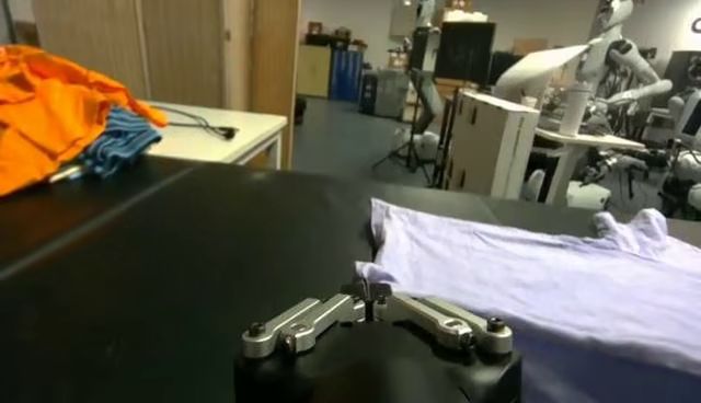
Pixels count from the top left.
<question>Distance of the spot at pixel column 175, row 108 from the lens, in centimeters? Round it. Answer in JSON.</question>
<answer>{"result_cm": 115}</answer>
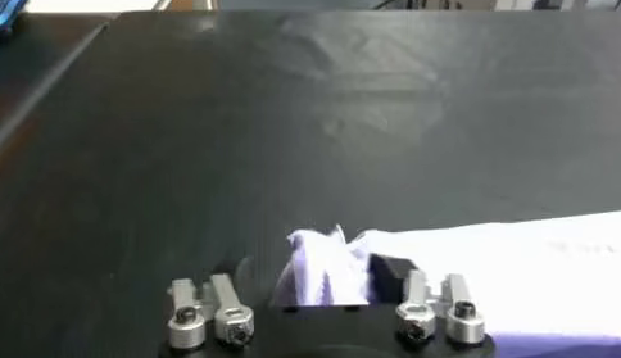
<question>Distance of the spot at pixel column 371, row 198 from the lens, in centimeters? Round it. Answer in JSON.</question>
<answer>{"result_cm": 28}</answer>
